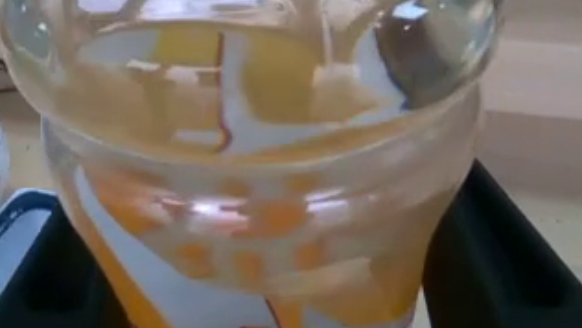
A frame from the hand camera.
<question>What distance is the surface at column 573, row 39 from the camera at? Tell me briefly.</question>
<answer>Looks like 56.0 cm.</answer>
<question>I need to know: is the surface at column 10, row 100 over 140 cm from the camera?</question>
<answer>No.</answer>
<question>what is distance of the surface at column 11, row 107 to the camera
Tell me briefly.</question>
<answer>60.7 cm or so.</answer>
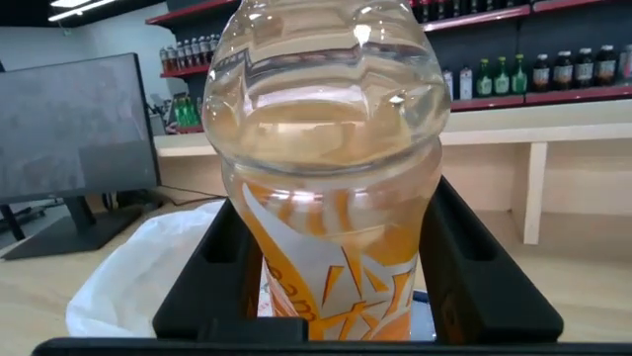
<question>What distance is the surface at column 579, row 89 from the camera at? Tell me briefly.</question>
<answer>Looks like 142.7 cm.</answer>
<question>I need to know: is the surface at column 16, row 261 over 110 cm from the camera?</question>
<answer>No.</answer>
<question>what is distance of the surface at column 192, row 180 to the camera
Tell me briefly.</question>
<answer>85.0 cm or so.</answer>
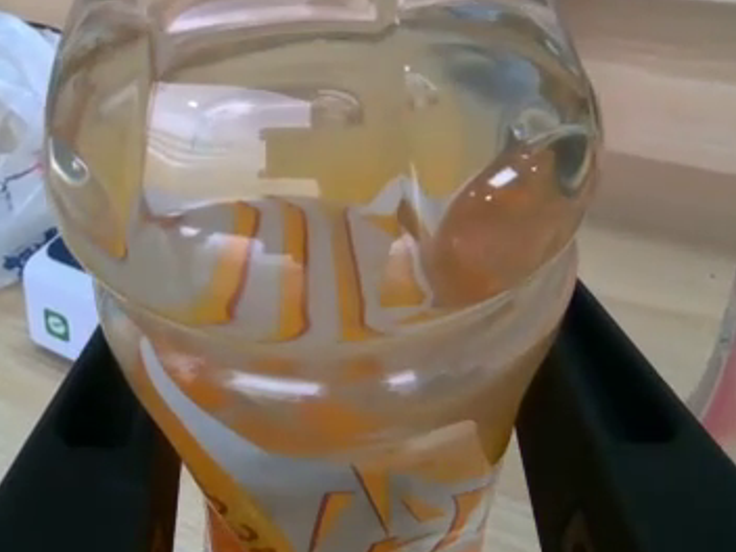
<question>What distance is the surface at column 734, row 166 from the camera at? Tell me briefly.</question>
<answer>Looks like 60.4 cm.</answer>
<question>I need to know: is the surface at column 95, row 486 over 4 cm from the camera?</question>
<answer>Yes.</answer>
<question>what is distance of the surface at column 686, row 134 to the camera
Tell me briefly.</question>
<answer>60.2 cm or so.</answer>
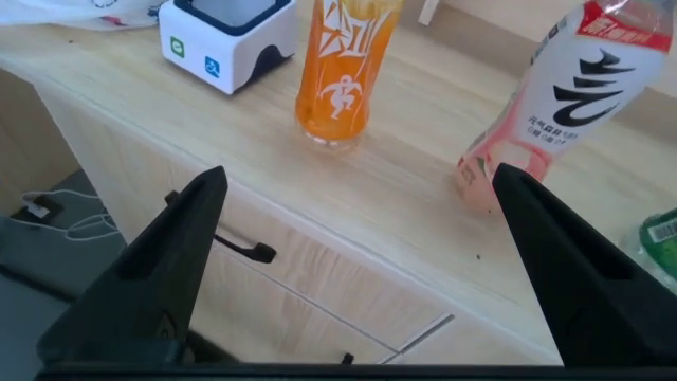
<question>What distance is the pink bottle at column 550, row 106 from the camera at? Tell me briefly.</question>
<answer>Looks like 22.8 cm.</answer>
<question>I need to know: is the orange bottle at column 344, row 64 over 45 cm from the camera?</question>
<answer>No.</answer>
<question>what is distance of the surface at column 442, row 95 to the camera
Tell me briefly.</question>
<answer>42.3 cm or so.</answer>
